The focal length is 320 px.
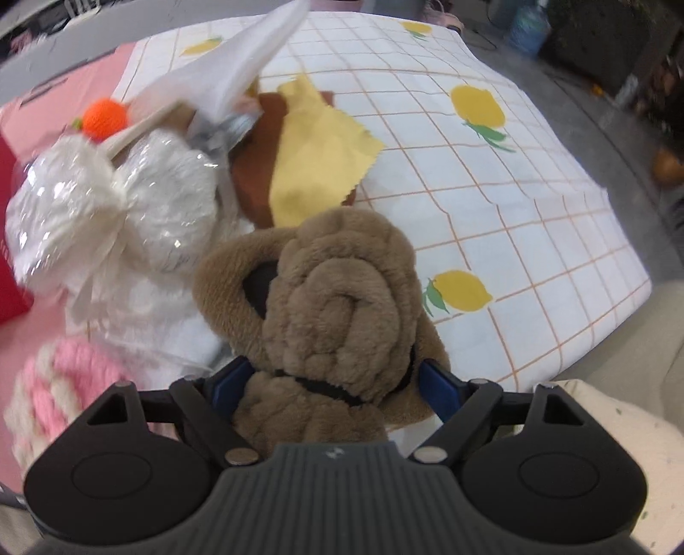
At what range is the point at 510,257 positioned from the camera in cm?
20.3

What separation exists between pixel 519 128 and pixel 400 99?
0.470 feet

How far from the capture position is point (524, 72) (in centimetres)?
131.0

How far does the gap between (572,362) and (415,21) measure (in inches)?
20.97

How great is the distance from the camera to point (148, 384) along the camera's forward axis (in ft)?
0.464

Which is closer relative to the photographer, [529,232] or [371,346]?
[371,346]

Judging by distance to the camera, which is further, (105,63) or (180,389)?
(105,63)

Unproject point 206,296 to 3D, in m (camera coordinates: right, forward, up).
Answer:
(-0.049, 0.114, -0.003)

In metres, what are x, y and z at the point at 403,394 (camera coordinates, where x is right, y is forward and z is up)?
(0.025, 0.116, -0.041)

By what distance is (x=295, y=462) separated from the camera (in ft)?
0.184

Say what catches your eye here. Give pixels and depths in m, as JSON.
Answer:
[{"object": "orange knitted ball", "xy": [105, 117], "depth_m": 0.163}, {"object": "lemon-print checked cloth", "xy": [492, 179], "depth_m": 0.235}]

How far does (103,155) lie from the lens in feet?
0.360

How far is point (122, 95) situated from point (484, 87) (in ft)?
1.373

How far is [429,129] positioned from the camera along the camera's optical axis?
25.0 centimetres

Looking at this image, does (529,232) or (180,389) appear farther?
(529,232)

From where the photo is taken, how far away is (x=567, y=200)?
0.803ft

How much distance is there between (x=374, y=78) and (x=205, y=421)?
1.078ft

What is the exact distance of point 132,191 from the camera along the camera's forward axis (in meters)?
0.116
